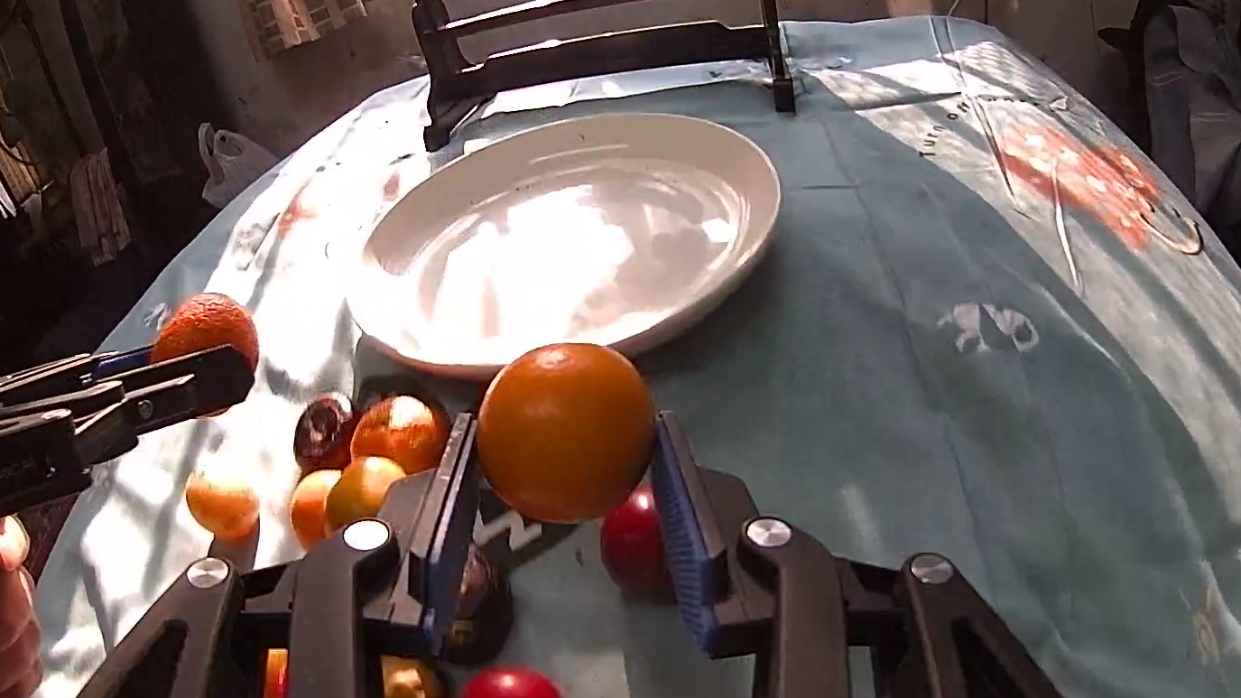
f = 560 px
Query: If the smooth orange located at (x=565, y=419) and the smaller orange fruit located at (x=228, y=509) traded places, would the smaller orange fruit located at (x=228, y=509) then be on the left or right of the smooth orange located at (x=565, y=419) in the photo?
Result: right
Query: Suppose a laser rangefinder on the camera measures both. Which reflection returns later, the smaller orange fruit located at (x=228, y=509) or the smooth orange located at (x=565, y=419)?
Result: the smaller orange fruit
Query: If you were aiming the camera, would you swing it left or right to put the blue cloth located at (x=991, y=349) dead centre?
Result: right
Query: If this shot were printed on clear film and looked at from the front, would the smooth orange located at (x=565, y=419) appear on the left or right of the smaller orange fruit located at (x=228, y=509)?
Result: right
